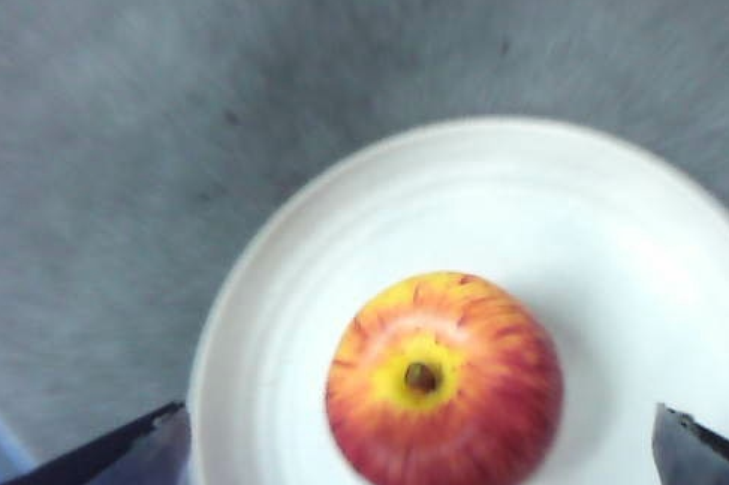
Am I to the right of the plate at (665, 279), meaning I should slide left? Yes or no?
No
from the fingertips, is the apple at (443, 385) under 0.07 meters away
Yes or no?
Yes
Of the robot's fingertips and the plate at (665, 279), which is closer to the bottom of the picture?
The robot's fingertips
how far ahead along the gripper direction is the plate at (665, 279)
Roughly 0.11 meters
